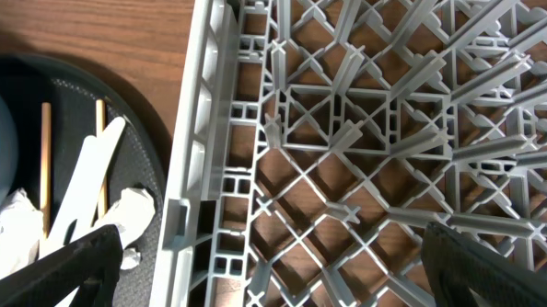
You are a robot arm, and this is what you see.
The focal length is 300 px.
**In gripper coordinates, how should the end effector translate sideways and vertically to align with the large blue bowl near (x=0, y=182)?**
22.7 centimeters left, 6.4 centimeters down

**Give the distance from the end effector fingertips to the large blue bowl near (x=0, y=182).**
27.3 centimeters

